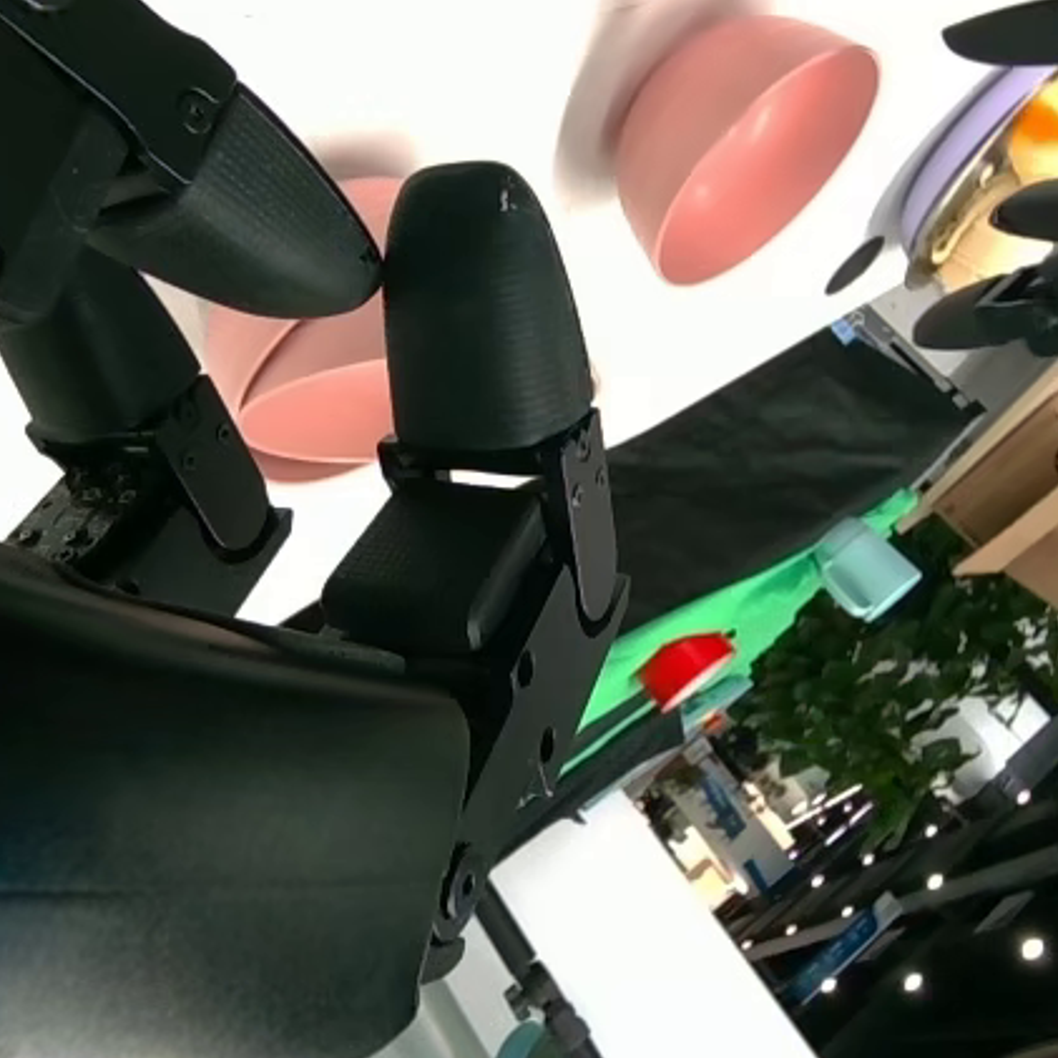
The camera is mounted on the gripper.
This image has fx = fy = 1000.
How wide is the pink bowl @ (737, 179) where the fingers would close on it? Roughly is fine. 4 inches
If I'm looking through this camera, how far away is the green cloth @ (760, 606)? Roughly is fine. 43 inches
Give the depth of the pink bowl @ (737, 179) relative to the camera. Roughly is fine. 17 inches
